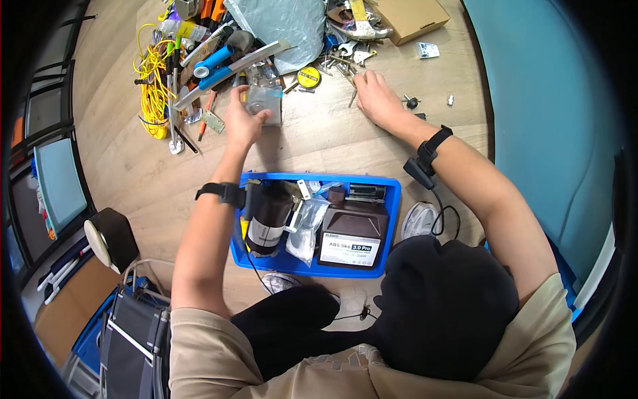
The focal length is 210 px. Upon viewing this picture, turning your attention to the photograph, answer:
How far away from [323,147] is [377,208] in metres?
0.197

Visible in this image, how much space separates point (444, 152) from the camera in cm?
27.1

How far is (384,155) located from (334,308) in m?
0.510

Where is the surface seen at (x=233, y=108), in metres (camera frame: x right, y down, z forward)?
(-0.161, -0.181, 0.343)

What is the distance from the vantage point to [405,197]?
516 mm

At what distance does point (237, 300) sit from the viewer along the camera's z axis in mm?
780

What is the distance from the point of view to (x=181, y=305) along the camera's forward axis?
0.213m

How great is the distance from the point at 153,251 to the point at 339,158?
3.237ft

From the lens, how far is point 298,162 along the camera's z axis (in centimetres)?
51.0

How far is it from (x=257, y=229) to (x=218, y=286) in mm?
221

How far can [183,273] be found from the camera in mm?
235

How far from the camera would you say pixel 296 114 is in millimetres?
461

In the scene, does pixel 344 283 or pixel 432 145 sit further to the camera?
pixel 344 283

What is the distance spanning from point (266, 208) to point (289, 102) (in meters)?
0.261

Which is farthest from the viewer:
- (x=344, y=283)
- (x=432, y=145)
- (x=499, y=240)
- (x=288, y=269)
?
(x=344, y=283)

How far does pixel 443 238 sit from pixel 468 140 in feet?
1.031

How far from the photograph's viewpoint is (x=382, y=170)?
1.607ft

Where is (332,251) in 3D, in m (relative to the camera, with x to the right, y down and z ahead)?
(0.038, 0.121, 0.487)

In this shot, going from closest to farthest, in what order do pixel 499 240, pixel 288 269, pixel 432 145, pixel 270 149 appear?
pixel 499 240 < pixel 432 145 < pixel 270 149 < pixel 288 269

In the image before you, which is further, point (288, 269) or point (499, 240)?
point (288, 269)

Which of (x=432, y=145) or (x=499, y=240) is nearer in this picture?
(x=499, y=240)

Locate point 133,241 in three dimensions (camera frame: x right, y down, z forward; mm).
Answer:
(-997, 220, 755)

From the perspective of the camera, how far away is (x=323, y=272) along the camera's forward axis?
545mm
